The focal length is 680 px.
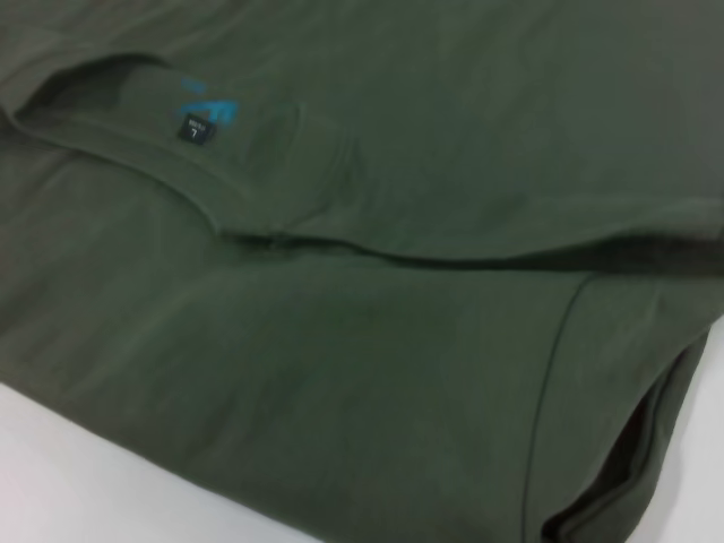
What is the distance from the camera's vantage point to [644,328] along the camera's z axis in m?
0.240

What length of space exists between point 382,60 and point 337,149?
7.2 centimetres

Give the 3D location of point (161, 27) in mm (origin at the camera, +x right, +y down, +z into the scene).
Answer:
(-125, -148, 416)

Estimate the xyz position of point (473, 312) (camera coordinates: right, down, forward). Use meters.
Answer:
(0.040, 0.015, 0.260)

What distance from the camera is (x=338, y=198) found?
1.021 ft

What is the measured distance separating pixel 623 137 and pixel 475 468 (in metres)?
0.175

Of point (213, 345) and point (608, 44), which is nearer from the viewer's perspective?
point (213, 345)

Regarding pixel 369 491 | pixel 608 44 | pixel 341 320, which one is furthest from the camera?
pixel 608 44

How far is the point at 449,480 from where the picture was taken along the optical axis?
0.219m

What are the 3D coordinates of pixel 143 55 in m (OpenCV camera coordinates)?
(-0.122, -0.118, 0.374)

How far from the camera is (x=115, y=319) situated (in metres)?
0.283

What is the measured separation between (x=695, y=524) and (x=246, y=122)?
263 millimetres

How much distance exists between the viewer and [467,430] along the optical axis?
22.8 centimetres

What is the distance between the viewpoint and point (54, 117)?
363 millimetres

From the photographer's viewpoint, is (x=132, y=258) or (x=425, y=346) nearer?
(x=425, y=346)

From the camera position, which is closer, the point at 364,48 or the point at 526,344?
the point at 526,344

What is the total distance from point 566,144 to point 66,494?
0.249 m

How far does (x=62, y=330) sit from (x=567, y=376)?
199mm

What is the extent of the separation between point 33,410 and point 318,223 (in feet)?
0.441

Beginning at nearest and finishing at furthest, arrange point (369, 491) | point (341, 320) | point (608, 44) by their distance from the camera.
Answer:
point (369, 491)
point (341, 320)
point (608, 44)

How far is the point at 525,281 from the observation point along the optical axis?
10.52 inches

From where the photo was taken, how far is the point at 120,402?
25.9 centimetres

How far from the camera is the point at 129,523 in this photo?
9.03 inches
